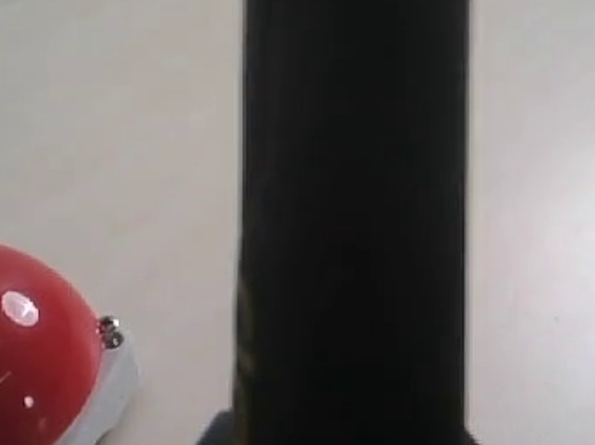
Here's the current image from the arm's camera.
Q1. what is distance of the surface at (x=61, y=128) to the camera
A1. 0.435 meters

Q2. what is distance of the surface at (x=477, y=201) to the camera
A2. 0.404 meters

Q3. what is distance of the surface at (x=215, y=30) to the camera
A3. 0.519 meters

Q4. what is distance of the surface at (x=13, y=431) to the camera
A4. 0.236 meters

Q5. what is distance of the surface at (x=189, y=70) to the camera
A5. 0.482 meters

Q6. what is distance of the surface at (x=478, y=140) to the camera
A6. 0.442 meters

